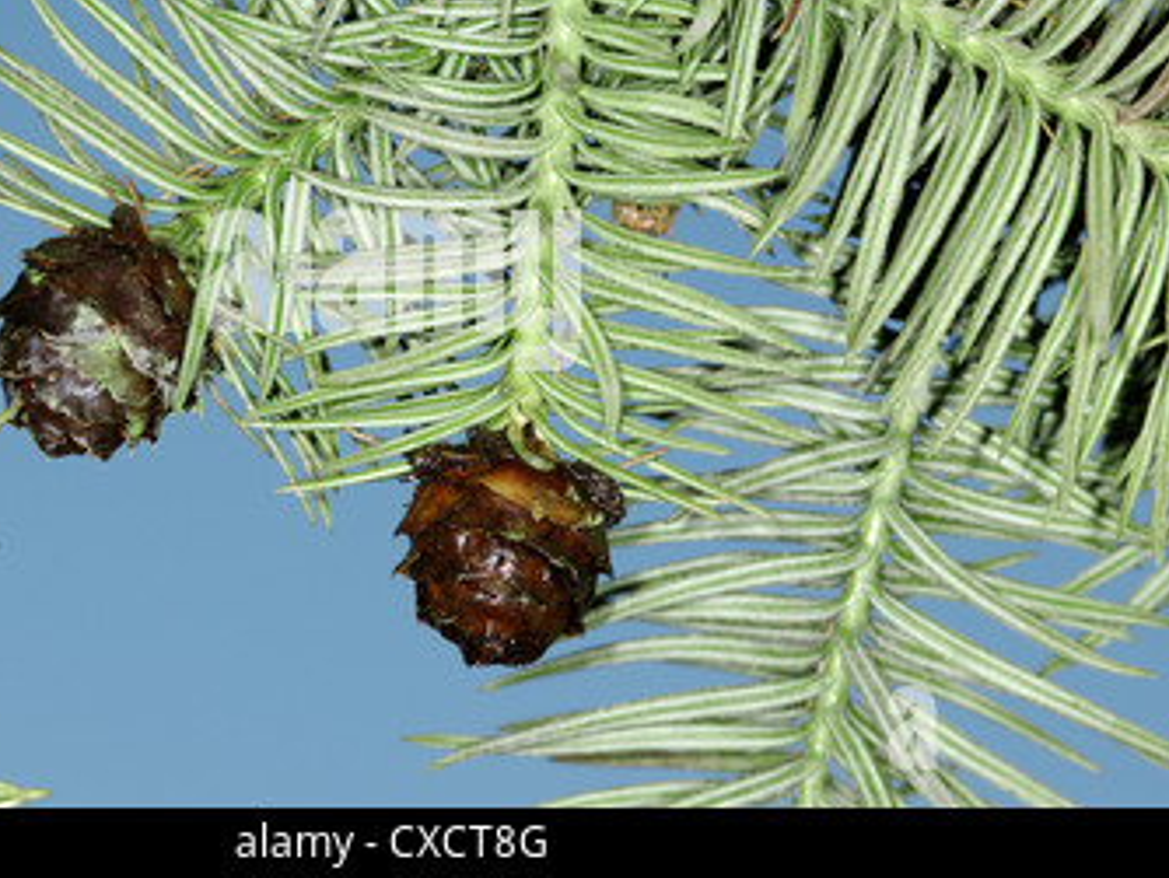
how far away is the pine cone near <92, 337> from the camera in this shot
Measure in centimetres. Reply in plain English. Along the camera's viewing axis, the pine cone near <92, 337> is 33.7 centimeters out.
